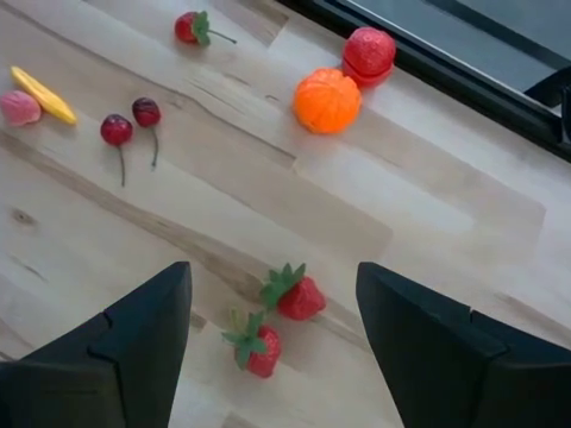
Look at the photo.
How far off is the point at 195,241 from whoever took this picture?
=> Depth: 285 millimetres.
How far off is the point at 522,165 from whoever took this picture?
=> Depth: 358 millimetres.
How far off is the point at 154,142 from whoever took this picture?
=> Depth: 297 millimetres.
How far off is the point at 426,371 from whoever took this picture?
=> Depth: 78 millimetres.
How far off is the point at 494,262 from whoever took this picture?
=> Depth: 329 millimetres.
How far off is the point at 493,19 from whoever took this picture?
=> Depth: 1578 millimetres.
